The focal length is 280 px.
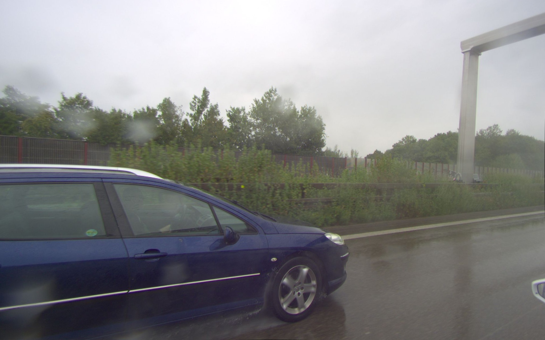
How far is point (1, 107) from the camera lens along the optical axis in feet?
76.4

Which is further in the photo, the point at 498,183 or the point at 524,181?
the point at 524,181

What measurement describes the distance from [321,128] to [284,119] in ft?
23.5

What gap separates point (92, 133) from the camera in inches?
900

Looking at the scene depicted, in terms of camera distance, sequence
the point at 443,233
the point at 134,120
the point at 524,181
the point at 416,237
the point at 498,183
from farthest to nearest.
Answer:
1. the point at 134,120
2. the point at 524,181
3. the point at 498,183
4. the point at 443,233
5. the point at 416,237

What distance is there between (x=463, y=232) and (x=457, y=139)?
214 inches

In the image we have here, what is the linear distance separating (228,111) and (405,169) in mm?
29950

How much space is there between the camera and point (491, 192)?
12990 millimetres

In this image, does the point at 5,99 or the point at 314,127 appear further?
the point at 314,127

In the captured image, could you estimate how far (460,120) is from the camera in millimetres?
14596

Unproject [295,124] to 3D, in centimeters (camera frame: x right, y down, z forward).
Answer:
(259, -563, 3466)

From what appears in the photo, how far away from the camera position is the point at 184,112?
106 feet

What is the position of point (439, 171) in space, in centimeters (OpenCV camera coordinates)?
(762, -4, 1290)

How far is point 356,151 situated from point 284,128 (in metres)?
15.8

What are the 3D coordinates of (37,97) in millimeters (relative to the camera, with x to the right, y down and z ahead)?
(-21282, -6424, 25095)

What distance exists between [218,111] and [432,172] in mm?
24747

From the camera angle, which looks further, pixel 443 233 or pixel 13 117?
pixel 13 117

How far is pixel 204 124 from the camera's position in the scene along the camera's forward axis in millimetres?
30688

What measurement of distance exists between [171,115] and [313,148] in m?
19.1

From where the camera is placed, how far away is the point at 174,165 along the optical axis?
20.9ft

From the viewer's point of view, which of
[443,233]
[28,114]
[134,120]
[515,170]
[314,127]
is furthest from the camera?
[314,127]

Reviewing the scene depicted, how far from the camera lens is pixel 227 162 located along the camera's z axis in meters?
6.88

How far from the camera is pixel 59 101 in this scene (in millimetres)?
24899
